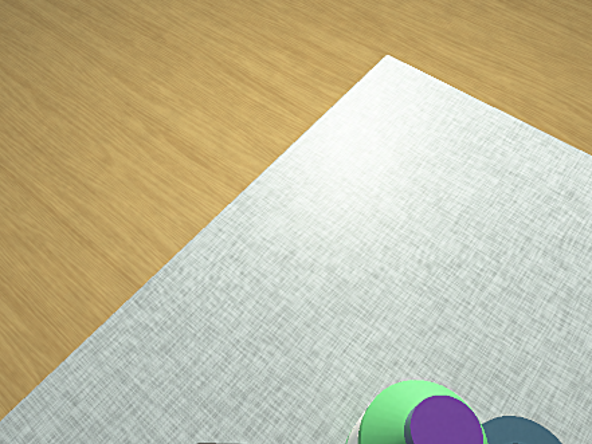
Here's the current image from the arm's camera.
Question: 11 inches: is the surface at column 384, row 247 farther than that from the camera? Reply YES or NO.
Answer: YES

Question: I need the depth offset of the surface at column 486, row 109 relative to the surface at column 271, row 266, please.
Answer: 3.6 inches

Question: which is deeper the surface at column 22, row 270 or the surface at column 265, row 52
Answer: The surface at column 265, row 52

